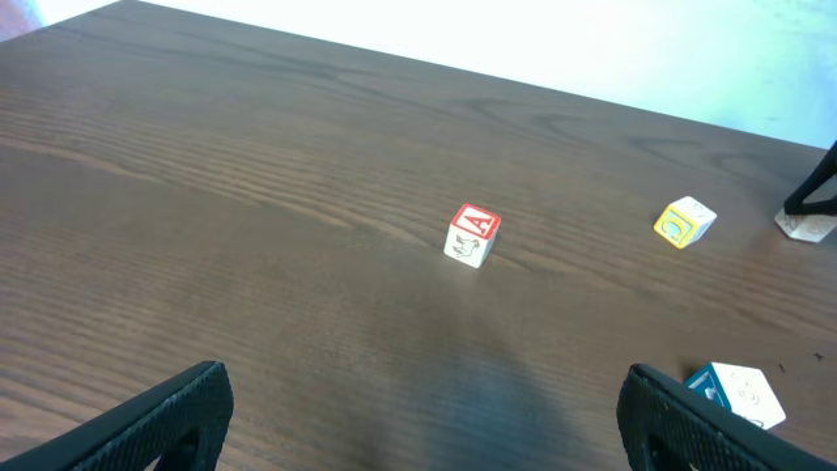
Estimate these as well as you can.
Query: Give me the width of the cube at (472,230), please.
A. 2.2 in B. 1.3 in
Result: B
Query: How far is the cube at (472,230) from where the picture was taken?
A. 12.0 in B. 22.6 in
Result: A
